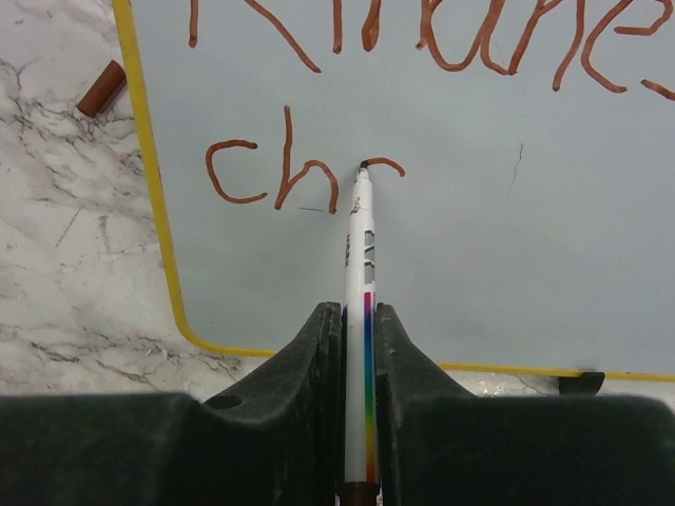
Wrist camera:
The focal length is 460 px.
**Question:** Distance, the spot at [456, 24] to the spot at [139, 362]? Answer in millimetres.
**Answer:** 259 mm

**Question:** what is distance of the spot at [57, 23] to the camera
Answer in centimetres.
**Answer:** 34.3 cm

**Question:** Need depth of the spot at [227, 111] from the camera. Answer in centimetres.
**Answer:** 18.4 cm

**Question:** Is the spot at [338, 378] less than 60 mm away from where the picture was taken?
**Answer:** No

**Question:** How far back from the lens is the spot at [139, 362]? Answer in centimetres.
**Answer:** 29.3 cm

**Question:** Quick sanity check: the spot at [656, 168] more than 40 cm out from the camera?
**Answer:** No

